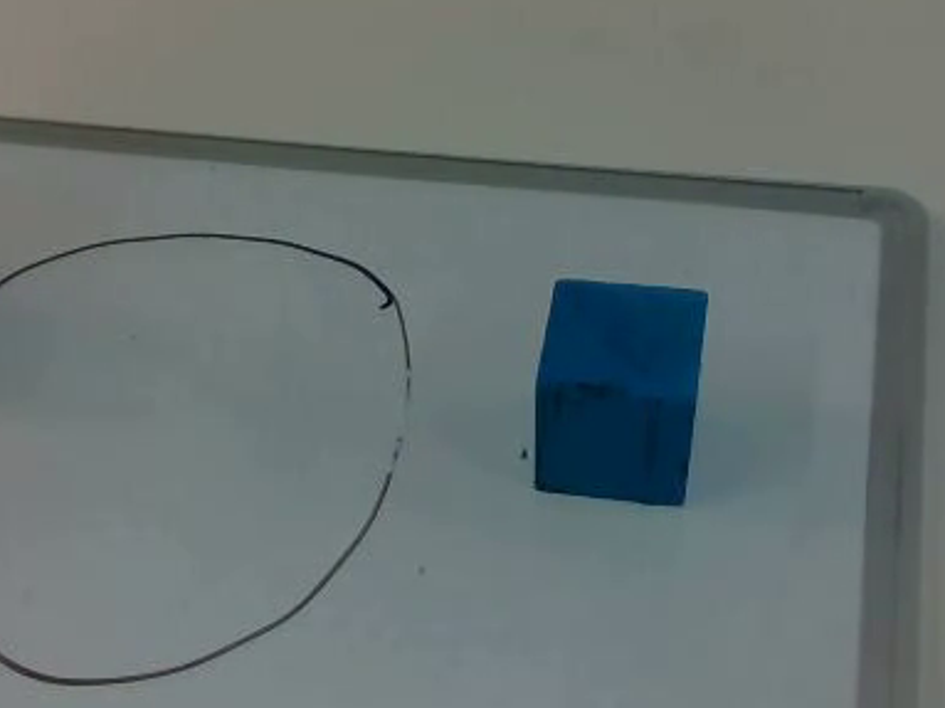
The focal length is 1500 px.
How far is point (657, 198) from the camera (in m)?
0.580
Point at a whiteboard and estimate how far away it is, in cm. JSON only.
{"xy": [623, 701], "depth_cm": 43.1}
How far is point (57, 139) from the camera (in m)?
0.630
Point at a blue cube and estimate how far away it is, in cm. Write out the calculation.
Position in the image: (623, 344)
Opposite edges: (605, 496), (628, 285)
Size in pixels = √((628 − 605)² + (496 − 285)²) = 212 px
Real size ≈ 6.7 cm
Distance = focal length × real size ÷ size in pixels = 1500 × 6.7 ÷ 212 = 47.4 cm
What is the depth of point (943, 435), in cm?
49.6
